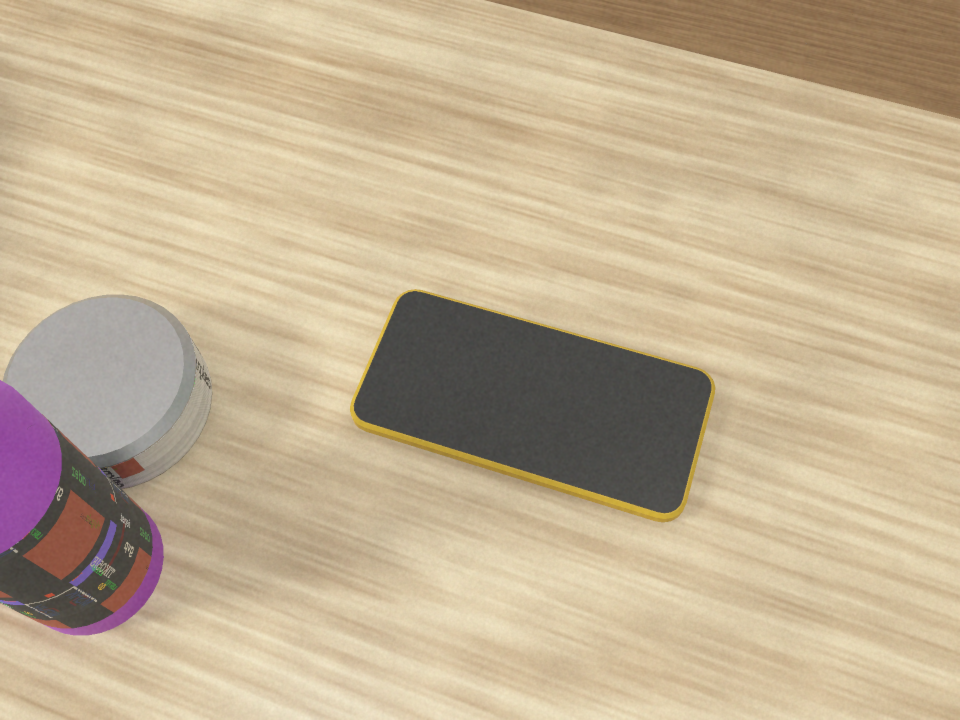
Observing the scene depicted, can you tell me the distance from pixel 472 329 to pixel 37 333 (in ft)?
0.638

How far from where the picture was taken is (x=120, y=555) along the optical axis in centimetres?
38.6

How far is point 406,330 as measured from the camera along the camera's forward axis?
468 millimetres

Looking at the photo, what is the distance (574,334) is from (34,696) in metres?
0.276

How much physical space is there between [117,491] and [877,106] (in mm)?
422

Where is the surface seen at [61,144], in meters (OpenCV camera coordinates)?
(-0.224, -0.116, 0.534)

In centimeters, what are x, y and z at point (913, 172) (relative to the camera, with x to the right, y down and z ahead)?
(22.2, -9.6, 50.9)

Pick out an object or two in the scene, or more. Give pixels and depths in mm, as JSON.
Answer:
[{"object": "can", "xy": [117, 383], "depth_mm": 430}]

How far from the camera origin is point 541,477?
17.06 inches

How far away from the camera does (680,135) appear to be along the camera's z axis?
52.4cm

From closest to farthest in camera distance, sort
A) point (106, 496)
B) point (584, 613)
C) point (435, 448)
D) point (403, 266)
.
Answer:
point (106, 496) → point (584, 613) → point (435, 448) → point (403, 266)

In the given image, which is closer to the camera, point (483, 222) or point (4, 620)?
point (4, 620)

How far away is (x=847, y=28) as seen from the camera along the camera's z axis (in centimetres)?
161.4

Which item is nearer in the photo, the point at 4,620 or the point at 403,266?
the point at 4,620

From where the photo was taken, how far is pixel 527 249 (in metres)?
0.496

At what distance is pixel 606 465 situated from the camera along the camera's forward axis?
0.435m

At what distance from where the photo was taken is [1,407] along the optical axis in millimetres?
311

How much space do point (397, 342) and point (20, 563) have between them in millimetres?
191
